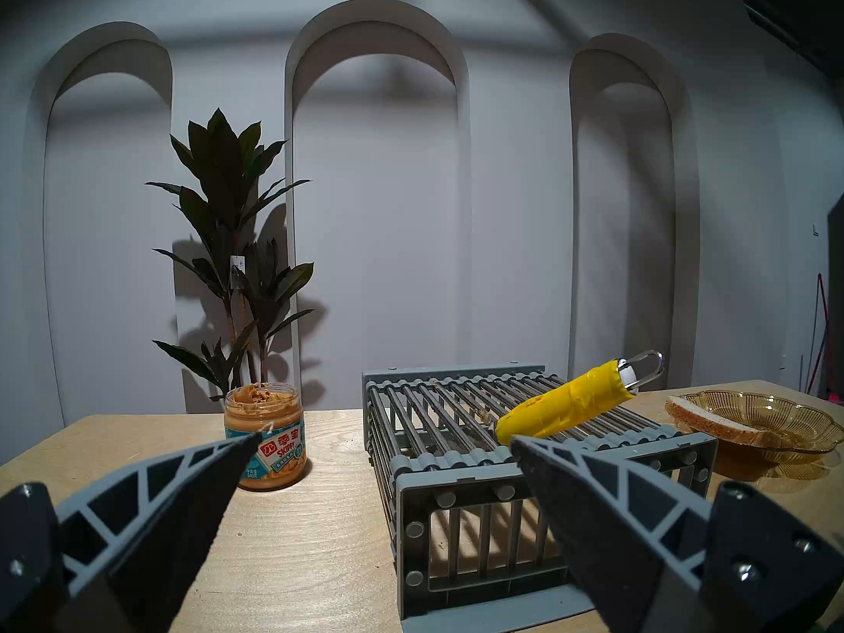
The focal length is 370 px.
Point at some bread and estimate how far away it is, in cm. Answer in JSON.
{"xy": [680, 409], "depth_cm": 36.1}
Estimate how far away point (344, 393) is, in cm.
187.1
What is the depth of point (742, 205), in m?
1.744
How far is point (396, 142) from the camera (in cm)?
172.5
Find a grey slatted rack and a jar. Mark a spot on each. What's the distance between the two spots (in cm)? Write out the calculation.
Grey slatted rack: pixel (471, 581), depth ≈ 20.7 cm
Jar: pixel (262, 406), depth ≈ 33.4 cm
Gap in the image plane ≈ 18.2 cm
Depth gap = 33.4 - 20.7 = 12.7 cm
Straight-line distance = √(gap in the image plane² + depth gap²) = √(18.2² + 12.7²) = 22.2 cm
